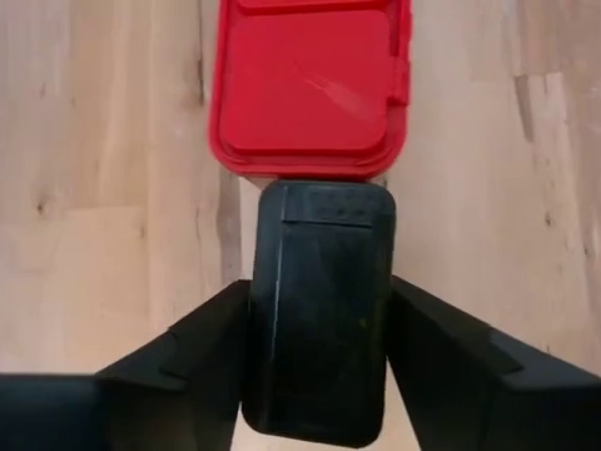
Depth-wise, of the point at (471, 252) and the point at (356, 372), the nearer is the point at (356, 372).
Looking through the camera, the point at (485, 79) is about 17.1 cm away.
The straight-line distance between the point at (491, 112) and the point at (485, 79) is 1.4 cm.
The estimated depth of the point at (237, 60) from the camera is 9.7 cm.
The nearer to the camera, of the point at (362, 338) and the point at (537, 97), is the point at (362, 338).
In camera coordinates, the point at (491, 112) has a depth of 16.9 cm.
